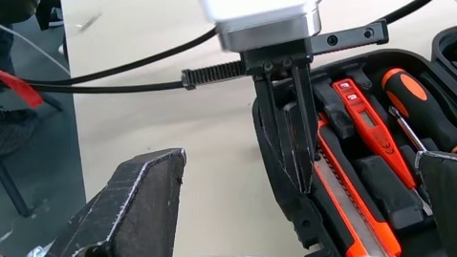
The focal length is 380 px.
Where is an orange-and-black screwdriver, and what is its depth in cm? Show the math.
Location: (409, 96)
Opposite edges: (412, 125), (437, 102)
Span in the image = sqrt((437 - 412)**2 + (125 - 102)**2) = 34 px
Actual span ~ 2.3 cm
Depth = focal length * actual span / span in the image = 380 * 2.3 / 34 = 25.7 cm
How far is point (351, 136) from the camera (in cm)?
26.4
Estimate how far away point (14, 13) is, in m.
0.258
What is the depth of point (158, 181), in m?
0.081
